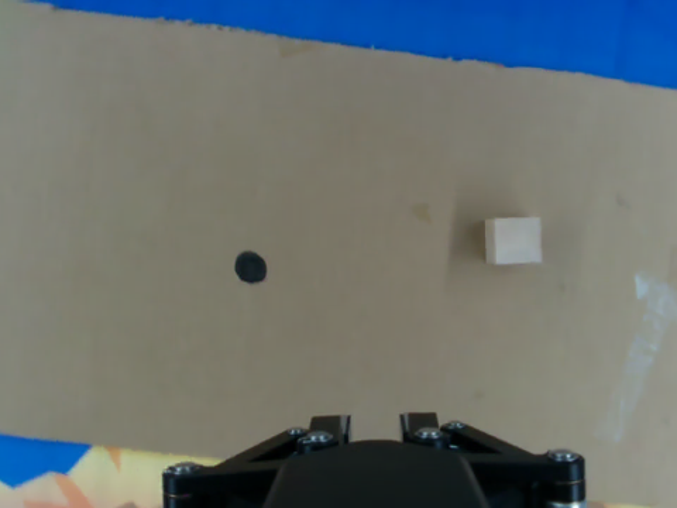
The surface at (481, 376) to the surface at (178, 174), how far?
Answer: Around 250 millimetres
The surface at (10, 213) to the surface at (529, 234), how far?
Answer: Around 348 millimetres
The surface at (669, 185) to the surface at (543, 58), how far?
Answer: Around 123 millimetres
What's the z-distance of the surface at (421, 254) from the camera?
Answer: Around 436 millimetres
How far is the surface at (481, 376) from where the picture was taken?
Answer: Around 438 millimetres
